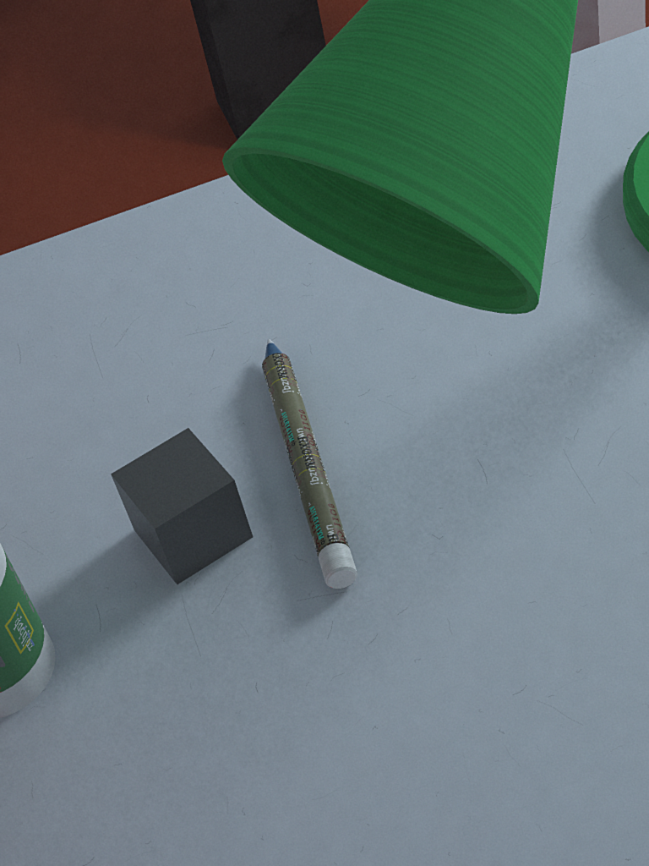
[request] Order the spot at (644, 828) and the block at pixel (182, 505) by distance to the camera: which is closest?
1) the spot at (644, 828) 2) the block at pixel (182, 505)
[reply] 1)
[request] In this picture, how far from the camera is the marker at pixel (308, 470)?
1) 2.415m 2) 0.986m 3) 0.630m 4) 1.544m
[reply] 3)
[request] Depth reading at the spot at (19, 673)?
1) 0.284m 2) 0.580m 3) 1.183m
[reply] 2)
